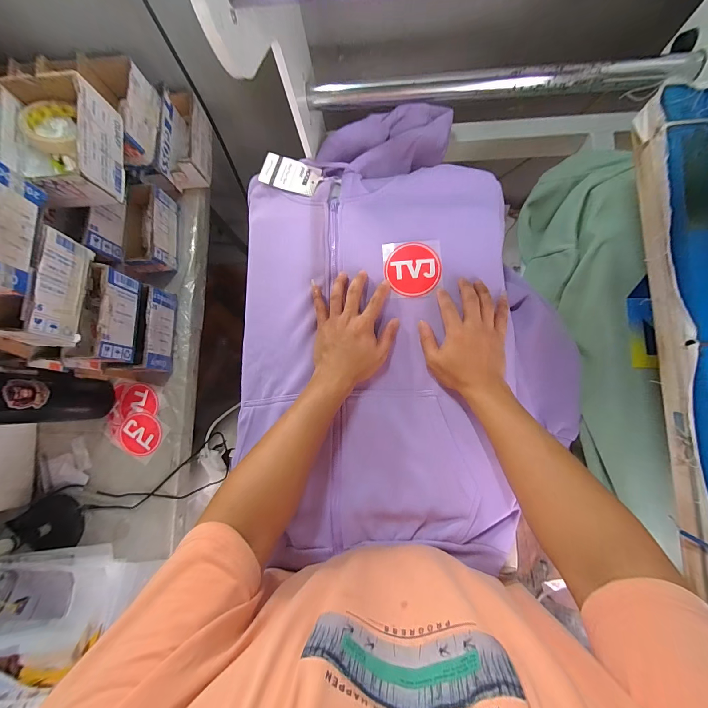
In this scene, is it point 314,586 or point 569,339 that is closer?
point 314,586

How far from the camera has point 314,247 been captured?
1.659 ft

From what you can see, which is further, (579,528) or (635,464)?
(635,464)

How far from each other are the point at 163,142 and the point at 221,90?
0.16m

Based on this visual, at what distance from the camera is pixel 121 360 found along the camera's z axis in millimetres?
529

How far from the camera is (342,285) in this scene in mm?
467

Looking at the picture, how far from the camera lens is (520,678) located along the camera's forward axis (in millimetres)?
194

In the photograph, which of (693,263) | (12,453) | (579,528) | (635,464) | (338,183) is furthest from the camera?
(12,453)

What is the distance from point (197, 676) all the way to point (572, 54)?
42.81 inches

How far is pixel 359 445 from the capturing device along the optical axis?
0.46 meters

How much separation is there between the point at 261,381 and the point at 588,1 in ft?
2.98

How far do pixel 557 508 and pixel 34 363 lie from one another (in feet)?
2.50

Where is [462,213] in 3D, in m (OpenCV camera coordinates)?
(0.167, -0.217, 0.483)

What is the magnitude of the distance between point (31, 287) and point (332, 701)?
0.56 meters

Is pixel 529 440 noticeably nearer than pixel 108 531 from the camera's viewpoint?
Yes

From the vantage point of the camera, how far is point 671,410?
1.177ft

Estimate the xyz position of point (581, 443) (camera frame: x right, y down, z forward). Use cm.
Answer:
(35.3, 13.8, 48.5)

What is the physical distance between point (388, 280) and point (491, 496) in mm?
346

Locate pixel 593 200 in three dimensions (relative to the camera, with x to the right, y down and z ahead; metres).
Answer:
(0.380, -0.243, 0.496)

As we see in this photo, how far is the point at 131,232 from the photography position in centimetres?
65.1

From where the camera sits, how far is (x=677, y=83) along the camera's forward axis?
0.37 meters

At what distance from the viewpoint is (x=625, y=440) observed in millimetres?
437

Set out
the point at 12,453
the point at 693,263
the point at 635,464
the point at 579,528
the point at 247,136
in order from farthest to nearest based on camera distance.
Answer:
the point at 247,136 → the point at 12,453 → the point at 635,464 → the point at 693,263 → the point at 579,528
